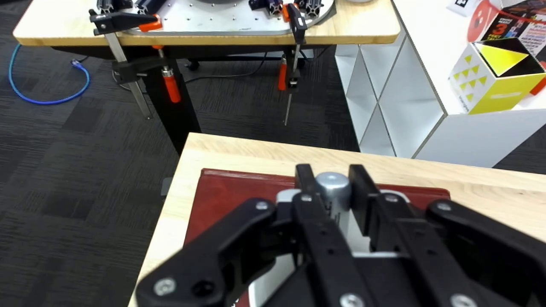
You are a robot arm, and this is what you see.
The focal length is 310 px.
As seen in the photo, which lies farther from the camera: the marker seen at (333,182) or the spot at (194,245)?
Answer: The marker seen at (333,182)
Distance of the spot at (146,141) from the lens?
Answer: 1399 mm
Q: distance between the marker seen at (333,182) and the spot at (194,245)?
Answer: 82 mm
How far away does the spot at (136,146) sit from the point where this was shot?
Answer: 1383 mm
What's the distance from my viewpoint to the spot at (68,37)?
Answer: 539 mm
need distance the spot at (458,172) to the spot at (142,160)
Answer: 1261 mm
Between the spot at (136,146) and the spot at (397,173), how far is it?
Answer: 1276 mm
Looking at this photo, what's the depth of the spot at (458,172)?
Answer: 356 mm
